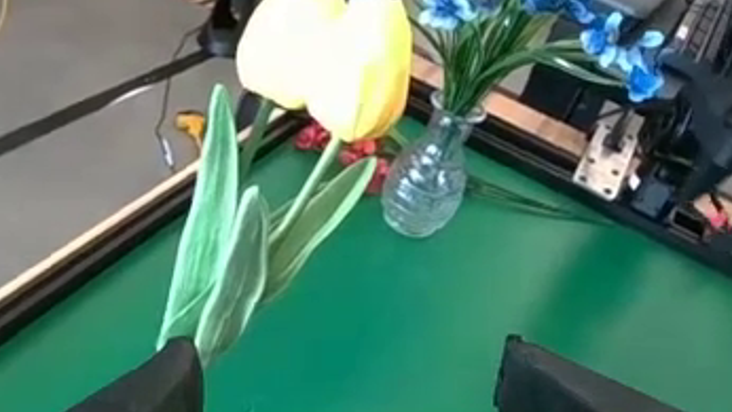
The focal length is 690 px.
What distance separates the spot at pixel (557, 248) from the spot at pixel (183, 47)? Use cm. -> 228.3 cm.
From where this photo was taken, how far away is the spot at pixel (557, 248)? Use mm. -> 729 mm.
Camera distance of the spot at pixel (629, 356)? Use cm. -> 62.8 cm.
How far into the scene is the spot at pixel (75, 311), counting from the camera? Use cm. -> 48.5 cm.
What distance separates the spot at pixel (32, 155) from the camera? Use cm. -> 193.9 cm.
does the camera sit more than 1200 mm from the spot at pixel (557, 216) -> No.
